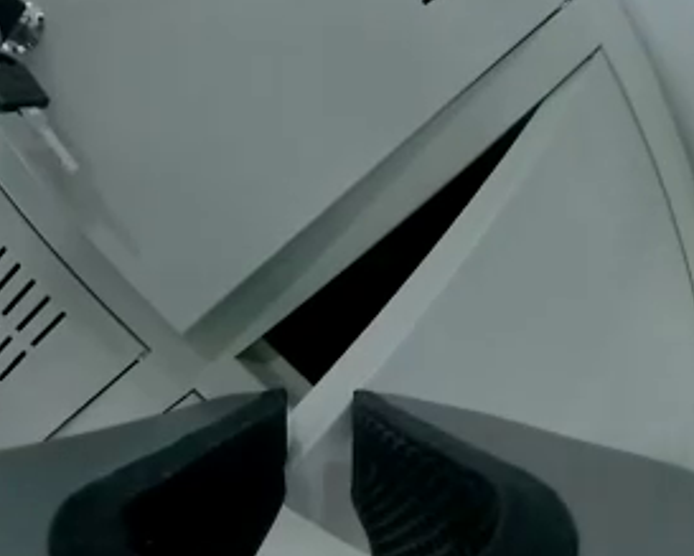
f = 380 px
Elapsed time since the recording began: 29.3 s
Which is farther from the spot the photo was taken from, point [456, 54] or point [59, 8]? Point [456, 54].
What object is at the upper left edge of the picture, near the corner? A key with a black head
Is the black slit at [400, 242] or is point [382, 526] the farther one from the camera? The black slit at [400, 242].
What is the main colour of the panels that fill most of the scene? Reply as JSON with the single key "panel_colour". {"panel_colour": "grey"}
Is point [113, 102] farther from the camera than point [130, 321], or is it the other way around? Point [130, 321].
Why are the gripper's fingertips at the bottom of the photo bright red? The gripper's fingertips aren't bright red; they are black.
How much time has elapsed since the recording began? 29.3 seconds have elapsed since the recording began.
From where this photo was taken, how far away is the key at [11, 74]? About 8.5 cm.
